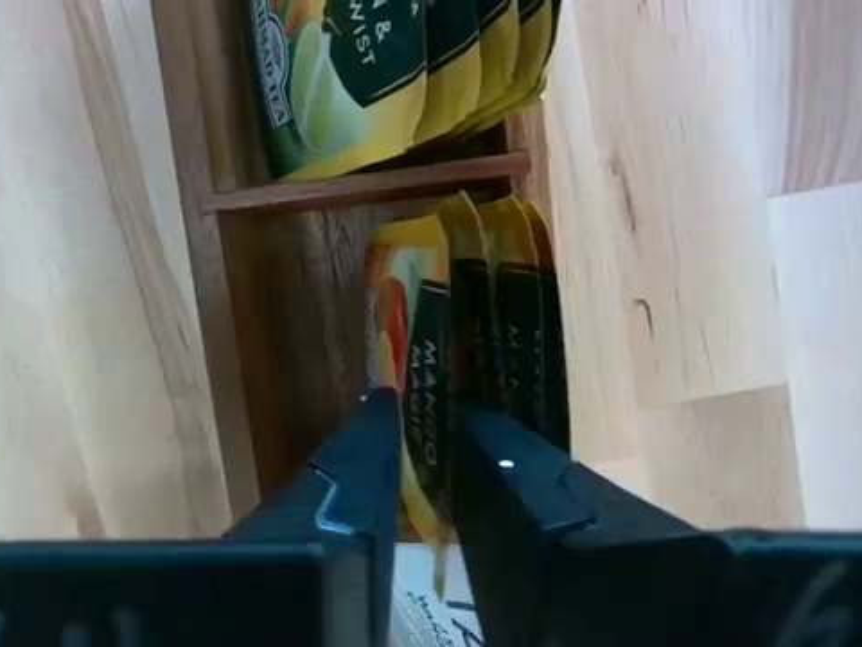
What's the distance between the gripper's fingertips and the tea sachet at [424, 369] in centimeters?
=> 1.4 cm in a straight line.
